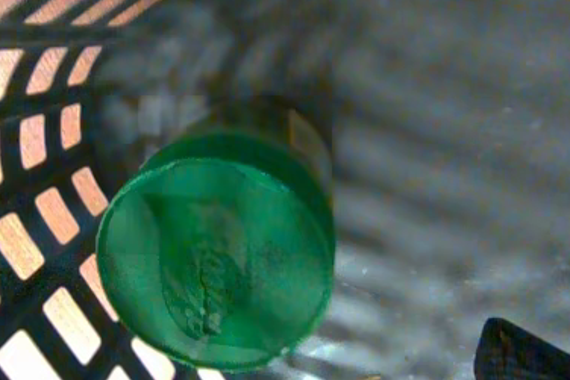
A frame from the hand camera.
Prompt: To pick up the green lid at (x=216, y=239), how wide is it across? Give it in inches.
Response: 2.7 in

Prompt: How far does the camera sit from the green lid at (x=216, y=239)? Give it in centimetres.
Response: 13.0 cm

